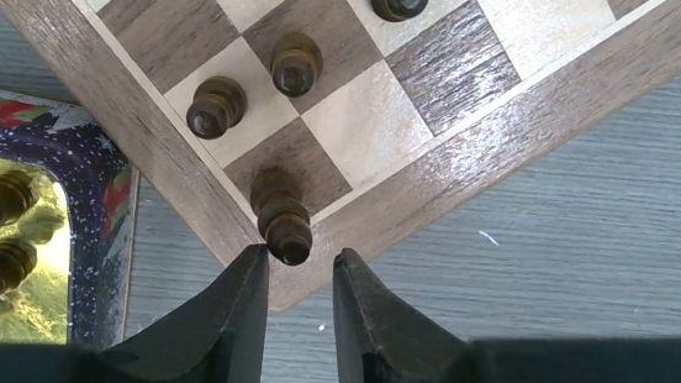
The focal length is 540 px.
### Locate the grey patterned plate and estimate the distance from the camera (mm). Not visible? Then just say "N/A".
N/A

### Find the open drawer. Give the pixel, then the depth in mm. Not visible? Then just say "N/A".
N/A

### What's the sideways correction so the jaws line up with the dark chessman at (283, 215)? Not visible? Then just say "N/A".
That's 4 millimeters left.

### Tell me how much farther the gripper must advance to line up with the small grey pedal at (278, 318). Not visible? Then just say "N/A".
N/A

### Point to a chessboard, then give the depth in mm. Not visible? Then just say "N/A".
(581, 83), 160 millimeters

